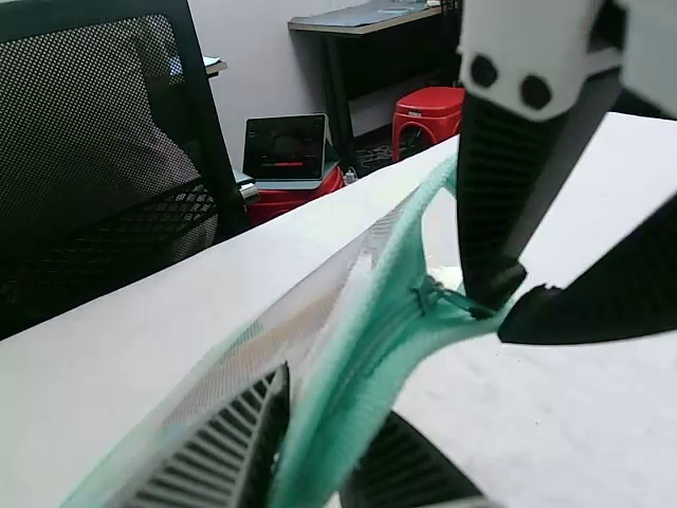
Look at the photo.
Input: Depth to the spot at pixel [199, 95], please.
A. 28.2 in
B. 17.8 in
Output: A
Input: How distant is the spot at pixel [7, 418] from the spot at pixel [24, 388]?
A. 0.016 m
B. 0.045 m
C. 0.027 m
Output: C
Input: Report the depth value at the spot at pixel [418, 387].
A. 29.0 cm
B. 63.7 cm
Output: A
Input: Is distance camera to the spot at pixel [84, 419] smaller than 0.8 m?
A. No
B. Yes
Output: B
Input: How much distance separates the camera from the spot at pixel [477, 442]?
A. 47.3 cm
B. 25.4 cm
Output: B
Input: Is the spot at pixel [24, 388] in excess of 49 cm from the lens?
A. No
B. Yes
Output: A
